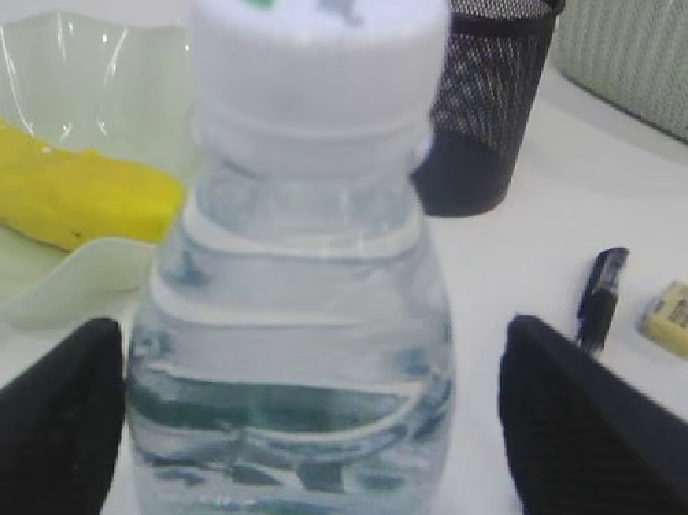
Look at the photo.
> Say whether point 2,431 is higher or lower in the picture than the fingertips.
lower
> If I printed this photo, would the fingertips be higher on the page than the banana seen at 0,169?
no
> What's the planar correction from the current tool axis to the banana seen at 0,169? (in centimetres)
left: 13.1, then down: 2.4
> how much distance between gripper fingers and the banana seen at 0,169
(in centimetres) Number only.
21.7
